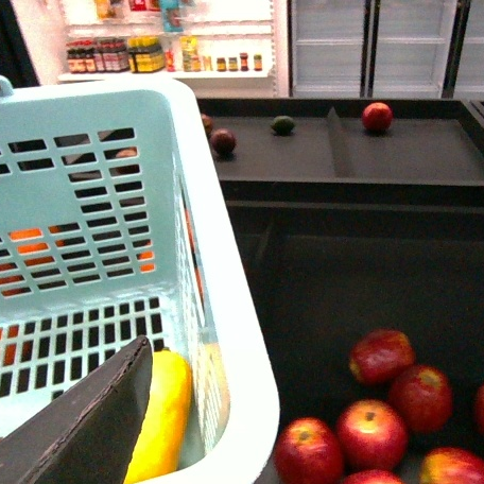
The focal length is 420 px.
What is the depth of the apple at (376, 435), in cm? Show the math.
Real size ≈ 8.3 cm
Edge pixels: (336, 435), (408, 435)
Size in the image = 408 - 336 = 72 px
Distance from the camera = focal length · real size / size in the image = 420 · 8.3 / 72 = 48.4 cm
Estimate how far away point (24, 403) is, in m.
0.33
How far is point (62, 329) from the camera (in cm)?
37.1
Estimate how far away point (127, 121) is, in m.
0.30
